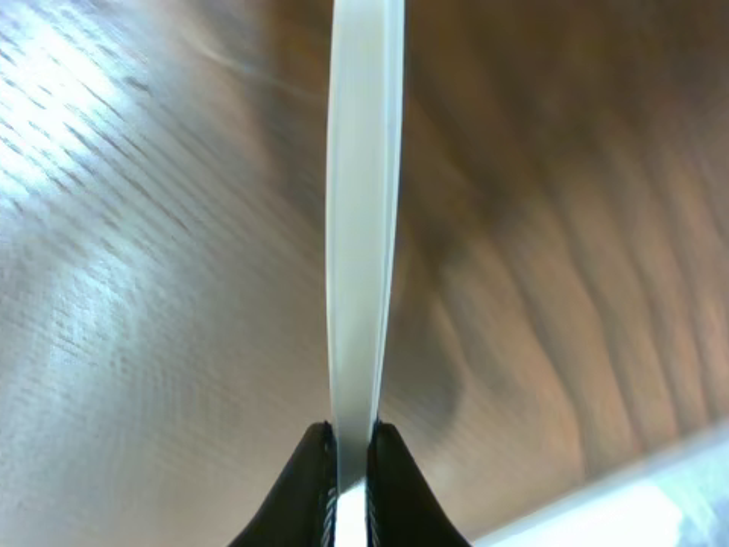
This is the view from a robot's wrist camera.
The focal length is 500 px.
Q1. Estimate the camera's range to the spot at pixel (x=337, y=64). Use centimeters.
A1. 8.8 centimeters

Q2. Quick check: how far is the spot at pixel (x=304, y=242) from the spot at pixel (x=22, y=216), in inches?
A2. 2.3 inches

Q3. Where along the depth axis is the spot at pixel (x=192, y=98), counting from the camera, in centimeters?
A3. 8.8 centimeters

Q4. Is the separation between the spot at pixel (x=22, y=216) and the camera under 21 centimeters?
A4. yes

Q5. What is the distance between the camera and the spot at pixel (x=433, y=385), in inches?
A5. 5.9 inches

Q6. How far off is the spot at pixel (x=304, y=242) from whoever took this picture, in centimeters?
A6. 11.0 centimeters

